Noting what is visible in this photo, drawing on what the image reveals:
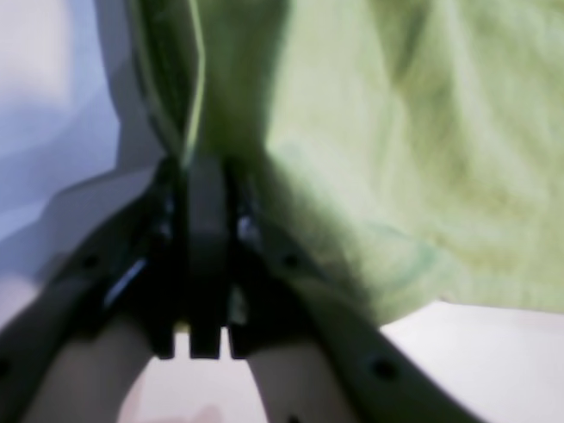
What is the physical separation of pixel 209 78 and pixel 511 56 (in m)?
0.110

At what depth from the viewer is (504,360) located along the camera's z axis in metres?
0.209

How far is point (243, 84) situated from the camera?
0.116 meters

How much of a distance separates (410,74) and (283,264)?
9.0 centimetres

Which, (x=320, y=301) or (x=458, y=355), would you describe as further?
(x=458, y=355)

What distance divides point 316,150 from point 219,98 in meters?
0.029

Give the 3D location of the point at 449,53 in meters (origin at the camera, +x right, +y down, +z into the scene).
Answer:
(0.048, -0.047, 0.151)

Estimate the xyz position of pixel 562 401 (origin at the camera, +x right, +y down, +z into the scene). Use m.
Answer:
(0.123, 0.085, 0.233)

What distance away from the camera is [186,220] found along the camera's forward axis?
9.3cm

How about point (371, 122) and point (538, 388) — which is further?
point (538, 388)

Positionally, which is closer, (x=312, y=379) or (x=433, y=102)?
(x=312, y=379)

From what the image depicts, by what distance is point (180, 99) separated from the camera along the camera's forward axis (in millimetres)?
112

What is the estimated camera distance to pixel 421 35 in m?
0.147

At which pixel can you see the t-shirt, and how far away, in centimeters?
[479, 117], 16.2 centimeters

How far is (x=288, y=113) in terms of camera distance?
0.393ft

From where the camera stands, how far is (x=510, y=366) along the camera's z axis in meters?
0.211

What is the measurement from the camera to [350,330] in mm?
72

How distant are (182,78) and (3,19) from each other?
0.042m
